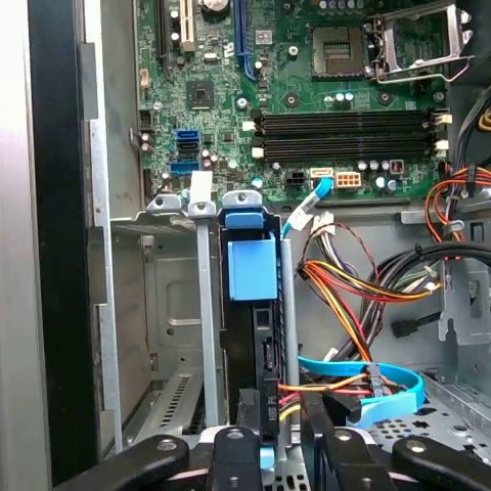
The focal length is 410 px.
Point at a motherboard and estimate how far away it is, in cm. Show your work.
Location: (263, 92)
Opposite edges: (139, 102), (444, 102)
Apparent span = 444 - 139 = 305 px
Physical span ≈ 24.1 cm
Depth = focal length × physical span / apparent span = 410 × 24.1 / 305 = 32.4 cm
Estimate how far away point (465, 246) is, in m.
0.263
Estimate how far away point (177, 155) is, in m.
0.316
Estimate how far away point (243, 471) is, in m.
0.093
